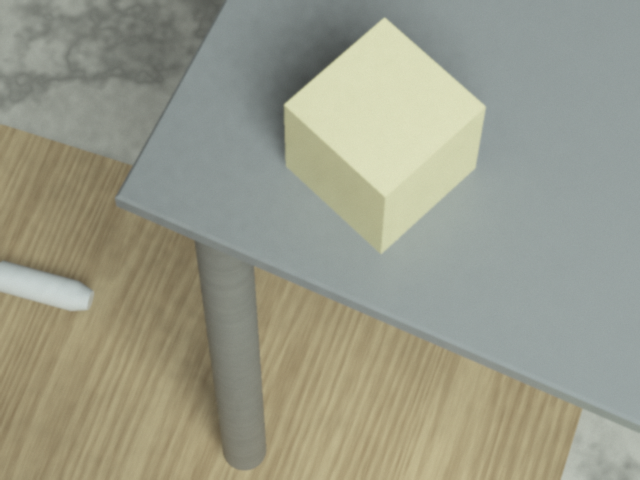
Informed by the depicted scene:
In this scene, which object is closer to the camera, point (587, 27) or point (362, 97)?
point (362, 97)

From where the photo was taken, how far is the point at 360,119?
0.564 meters

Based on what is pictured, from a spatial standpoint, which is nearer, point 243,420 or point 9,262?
point 243,420

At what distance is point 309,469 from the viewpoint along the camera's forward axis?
0.846 metres

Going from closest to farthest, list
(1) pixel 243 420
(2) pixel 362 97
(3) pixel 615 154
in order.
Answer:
1. (2) pixel 362 97
2. (3) pixel 615 154
3. (1) pixel 243 420

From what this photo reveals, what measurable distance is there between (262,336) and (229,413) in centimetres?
9.4

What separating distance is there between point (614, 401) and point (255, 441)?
26.9cm

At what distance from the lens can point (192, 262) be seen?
88.3 cm

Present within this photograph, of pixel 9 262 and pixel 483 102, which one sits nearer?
pixel 483 102

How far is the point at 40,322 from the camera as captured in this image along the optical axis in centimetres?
87.2

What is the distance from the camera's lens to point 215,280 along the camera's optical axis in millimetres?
656

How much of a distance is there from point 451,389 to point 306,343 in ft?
0.212

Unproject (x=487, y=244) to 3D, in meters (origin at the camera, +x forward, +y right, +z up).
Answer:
(0.592, 0.049, -0.001)

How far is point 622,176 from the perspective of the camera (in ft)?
1.971

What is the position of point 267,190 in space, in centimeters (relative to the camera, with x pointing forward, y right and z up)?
(59.9, -1.5, 1.5)

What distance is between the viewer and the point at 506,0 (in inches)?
24.58

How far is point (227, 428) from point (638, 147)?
0.256 metres

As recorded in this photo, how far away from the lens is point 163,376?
0.862 meters

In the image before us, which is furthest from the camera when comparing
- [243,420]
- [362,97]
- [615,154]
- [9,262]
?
[9,262]

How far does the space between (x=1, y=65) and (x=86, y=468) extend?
0.196 m

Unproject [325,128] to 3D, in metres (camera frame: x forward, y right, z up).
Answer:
(0.563, 0.002, 0.031)

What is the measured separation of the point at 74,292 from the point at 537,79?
1.018 feet

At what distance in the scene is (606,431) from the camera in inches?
33.67
